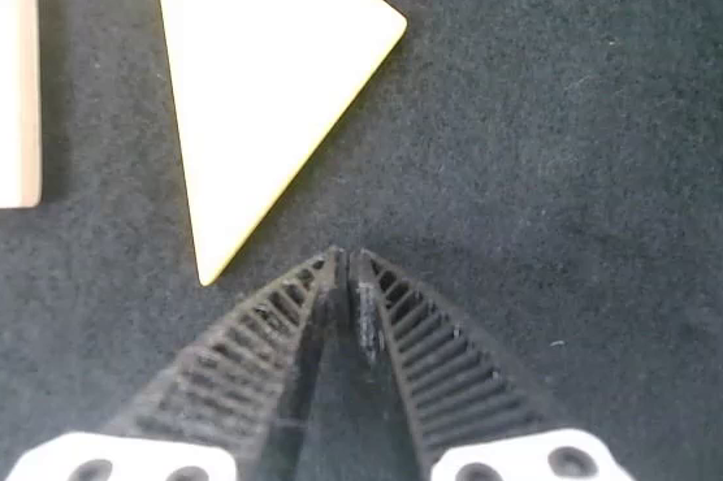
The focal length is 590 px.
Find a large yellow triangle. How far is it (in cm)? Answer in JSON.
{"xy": [256, 52], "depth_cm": 14.7}
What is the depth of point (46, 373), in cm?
14.9
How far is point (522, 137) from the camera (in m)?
0.151
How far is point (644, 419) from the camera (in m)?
0.154
